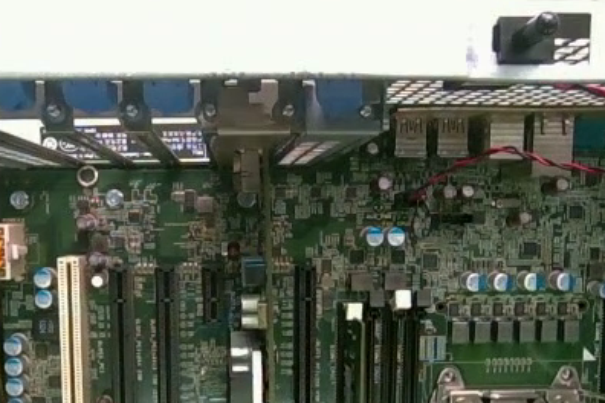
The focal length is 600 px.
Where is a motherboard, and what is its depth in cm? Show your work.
Location: (323, 309)
Edges: (7, 390), (601, 353)
Span in the image = sqrt((601 - 7)^2 + (390 - 353)^2) = 595 px
True span: about 27.2 cm
Depth = focal length * true span / span in the image = 600 * 27.2 / 595 = 27.4 cm
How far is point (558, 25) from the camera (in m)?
0.114
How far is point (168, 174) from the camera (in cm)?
26.5
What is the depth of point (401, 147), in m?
0.252
